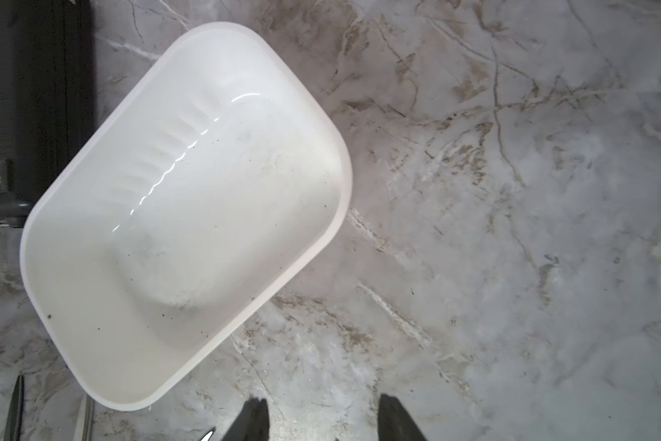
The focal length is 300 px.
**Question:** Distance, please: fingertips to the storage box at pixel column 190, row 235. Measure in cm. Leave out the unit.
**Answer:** 22.1

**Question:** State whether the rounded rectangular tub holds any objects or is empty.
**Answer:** The tub is empty apart from a few small specks.

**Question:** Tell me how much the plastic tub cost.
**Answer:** Can't tell from the photo

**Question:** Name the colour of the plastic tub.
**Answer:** White

